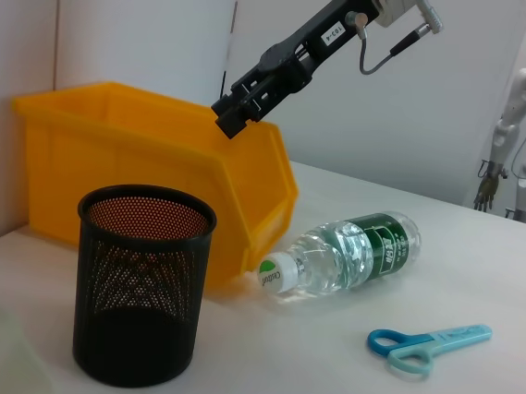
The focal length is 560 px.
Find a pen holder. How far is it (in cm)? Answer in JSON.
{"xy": [126, 294], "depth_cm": 32.3}
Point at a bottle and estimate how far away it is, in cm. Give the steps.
Pixel: (339, 256)
Opposite edges: (328, 223), (350, 288)
Apparent size = sqrt((350 - 328)^2 + (288 - 223)^2) = 69 px
Actual size: about 5.9 cm
Distance = focal length * actual size / apparent size = 560 * 5.9 / 69 = 47.9 cm
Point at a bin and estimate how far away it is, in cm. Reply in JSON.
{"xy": [105, 134], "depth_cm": 43.1}
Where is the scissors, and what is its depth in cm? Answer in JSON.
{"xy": [423, 346], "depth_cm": 43.0}
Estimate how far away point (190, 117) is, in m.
0.54
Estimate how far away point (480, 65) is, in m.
0.77
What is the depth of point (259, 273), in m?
0.45
